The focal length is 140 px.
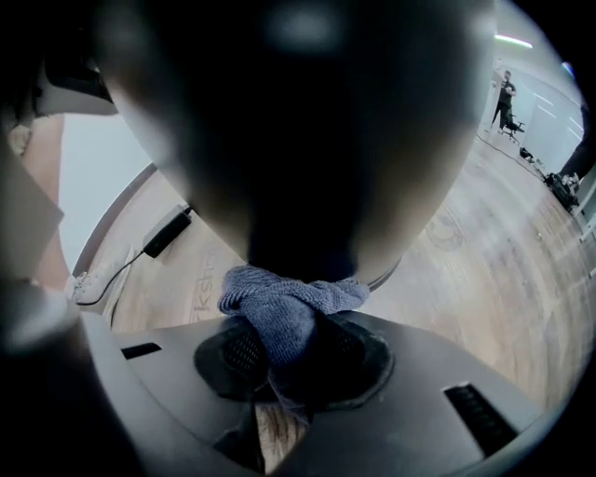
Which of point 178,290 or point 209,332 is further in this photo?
point 178,290

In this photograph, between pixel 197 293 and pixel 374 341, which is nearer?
pixel 374 341

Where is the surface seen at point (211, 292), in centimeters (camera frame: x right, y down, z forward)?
(-10.8, 7.1, 15.8)

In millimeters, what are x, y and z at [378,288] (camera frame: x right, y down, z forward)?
(81, 51, 123)

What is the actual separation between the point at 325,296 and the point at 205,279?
0.17 metres

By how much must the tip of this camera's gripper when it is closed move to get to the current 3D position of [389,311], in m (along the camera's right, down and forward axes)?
(0.095, 0.018, 0.003)

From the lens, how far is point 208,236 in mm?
220

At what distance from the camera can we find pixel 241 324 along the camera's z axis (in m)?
0.07

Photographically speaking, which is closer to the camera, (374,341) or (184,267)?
(374,341)

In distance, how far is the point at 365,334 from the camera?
0.185ft

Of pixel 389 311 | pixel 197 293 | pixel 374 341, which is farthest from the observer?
pixel 197 293

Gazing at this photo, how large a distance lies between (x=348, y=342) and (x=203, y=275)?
19.5 centimetres

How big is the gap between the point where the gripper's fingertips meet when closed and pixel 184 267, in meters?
0.19

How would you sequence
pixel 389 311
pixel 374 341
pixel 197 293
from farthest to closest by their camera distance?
pixel 197 293, pixel 389 311, pixel 374 341

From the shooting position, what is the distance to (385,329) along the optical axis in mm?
58

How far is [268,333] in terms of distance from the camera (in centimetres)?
7.1

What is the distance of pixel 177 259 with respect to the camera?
202 millimetres

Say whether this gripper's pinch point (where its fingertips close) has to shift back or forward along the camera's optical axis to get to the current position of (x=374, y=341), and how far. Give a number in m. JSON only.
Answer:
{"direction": "back", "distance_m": 0.057}

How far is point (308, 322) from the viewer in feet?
0.26

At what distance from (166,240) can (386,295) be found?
1.203ft

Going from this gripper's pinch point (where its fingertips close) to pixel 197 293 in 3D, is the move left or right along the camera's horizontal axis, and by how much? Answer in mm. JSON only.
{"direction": "left", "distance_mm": 125}

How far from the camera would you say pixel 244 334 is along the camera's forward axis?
0.07 m

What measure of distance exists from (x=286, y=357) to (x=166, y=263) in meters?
0.27

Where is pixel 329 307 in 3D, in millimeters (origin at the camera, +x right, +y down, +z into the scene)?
(20, 44, 80)

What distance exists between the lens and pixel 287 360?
7.2 centimetres

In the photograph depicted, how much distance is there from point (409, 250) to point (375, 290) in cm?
6.4
